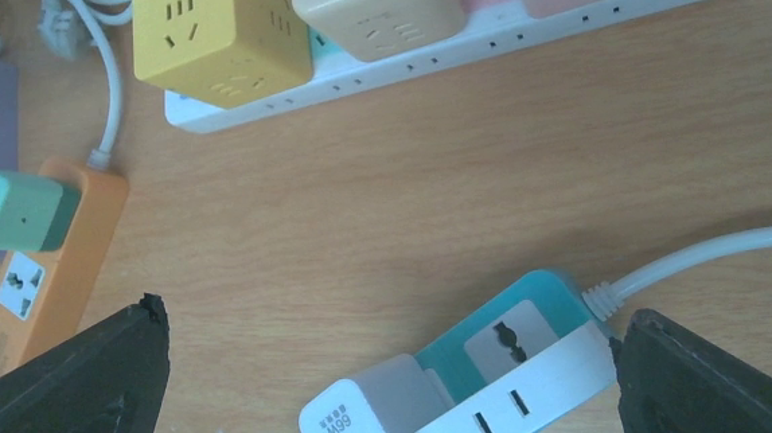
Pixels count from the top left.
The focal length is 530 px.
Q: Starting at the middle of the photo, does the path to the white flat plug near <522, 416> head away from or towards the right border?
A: towards
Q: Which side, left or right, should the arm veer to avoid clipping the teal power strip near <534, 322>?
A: left
